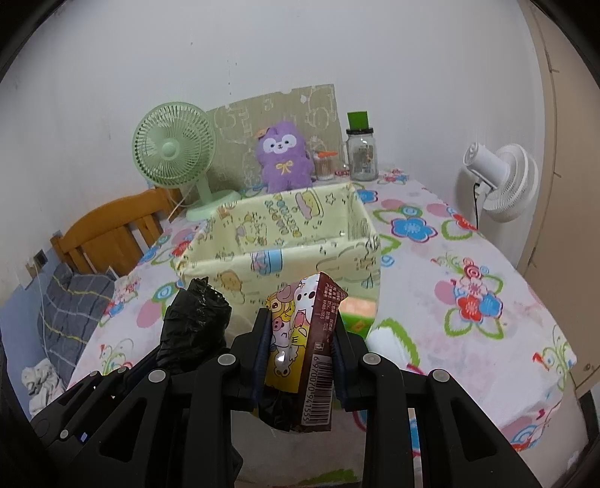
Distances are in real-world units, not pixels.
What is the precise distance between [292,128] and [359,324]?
0.601 meters

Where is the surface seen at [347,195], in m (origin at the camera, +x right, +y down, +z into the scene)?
(0.069, -0.086, 0.311)

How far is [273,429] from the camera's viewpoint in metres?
0.161

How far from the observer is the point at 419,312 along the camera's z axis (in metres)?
0.229

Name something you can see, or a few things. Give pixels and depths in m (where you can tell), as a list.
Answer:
- white fan (498, 180)
- cartoon-printed tissue pack (300, 345): 0.091 m
- box (210, 259)

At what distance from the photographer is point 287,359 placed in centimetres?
9.4

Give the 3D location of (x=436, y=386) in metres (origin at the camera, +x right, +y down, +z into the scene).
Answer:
(0.048, 0.045, 0.061)

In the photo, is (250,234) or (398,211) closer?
(250,234)

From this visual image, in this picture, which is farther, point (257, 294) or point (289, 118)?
point (289, 118)

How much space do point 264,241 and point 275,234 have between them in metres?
0.022

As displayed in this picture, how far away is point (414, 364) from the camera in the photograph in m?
0.184

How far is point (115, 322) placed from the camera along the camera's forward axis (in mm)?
307

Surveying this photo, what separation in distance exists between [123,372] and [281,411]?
0.099 metres

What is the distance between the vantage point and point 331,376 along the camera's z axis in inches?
3.54

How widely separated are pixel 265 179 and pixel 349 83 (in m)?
0.402

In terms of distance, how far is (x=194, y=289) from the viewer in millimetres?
129

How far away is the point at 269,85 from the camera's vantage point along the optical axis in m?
0.546

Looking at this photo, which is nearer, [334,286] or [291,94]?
[334,286]
